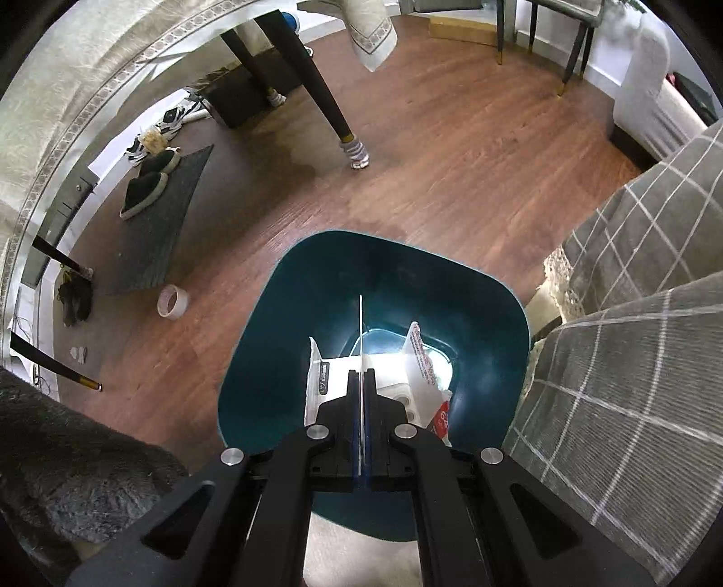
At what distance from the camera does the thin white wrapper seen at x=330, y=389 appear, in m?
0.143 metres

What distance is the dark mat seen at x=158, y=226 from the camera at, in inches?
28.1 inches

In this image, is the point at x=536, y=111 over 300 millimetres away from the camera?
yes

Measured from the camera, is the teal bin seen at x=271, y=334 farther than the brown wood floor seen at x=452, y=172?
no

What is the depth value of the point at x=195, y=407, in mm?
512 millimetres

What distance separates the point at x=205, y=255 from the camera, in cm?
62.6 centimetres

